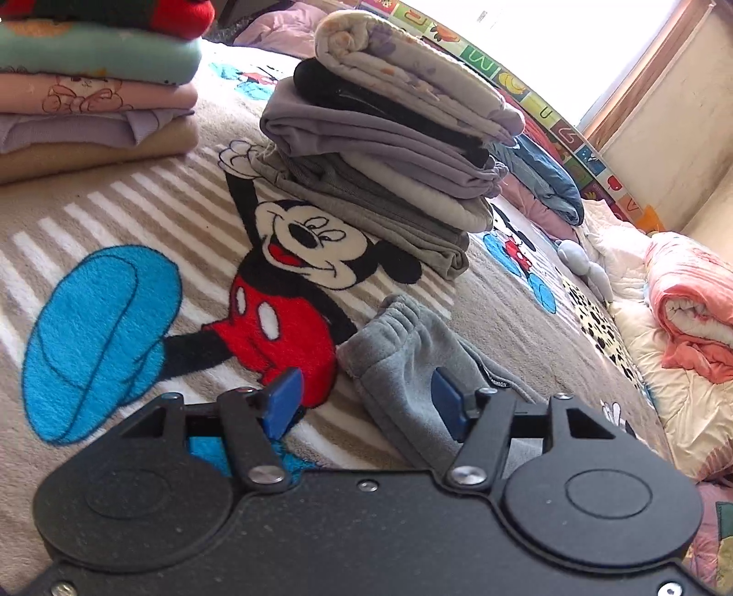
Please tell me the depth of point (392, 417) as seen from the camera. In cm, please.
17.9 centimeters
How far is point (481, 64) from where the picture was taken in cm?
115.7 centimeters
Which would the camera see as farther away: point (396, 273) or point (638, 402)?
point (638, 402)
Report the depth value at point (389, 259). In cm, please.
31.6 centimeters
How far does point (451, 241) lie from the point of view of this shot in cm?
37.4 centimeters
